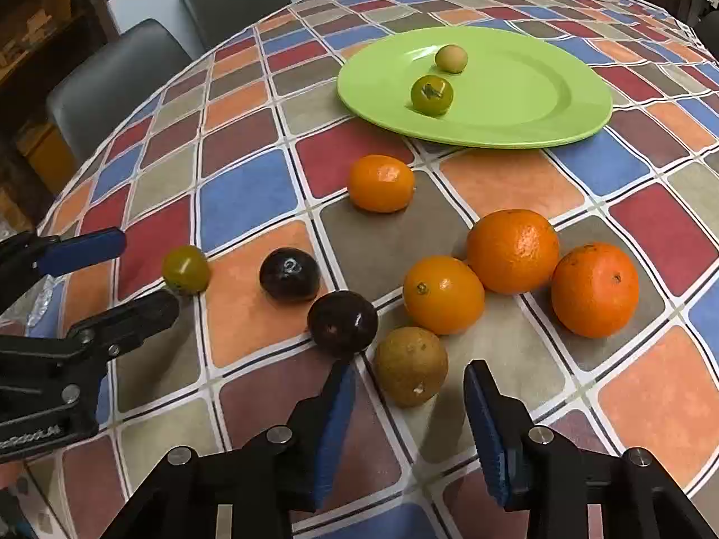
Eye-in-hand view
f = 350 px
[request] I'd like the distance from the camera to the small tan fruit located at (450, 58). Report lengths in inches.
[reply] 9.7 in
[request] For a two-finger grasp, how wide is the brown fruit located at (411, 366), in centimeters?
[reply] 2.8 cm
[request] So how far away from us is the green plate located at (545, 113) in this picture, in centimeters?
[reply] 22.2 cm
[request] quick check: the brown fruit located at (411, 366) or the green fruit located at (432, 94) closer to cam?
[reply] The brown fruit
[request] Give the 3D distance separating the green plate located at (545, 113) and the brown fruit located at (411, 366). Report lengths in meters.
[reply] 0.209 m
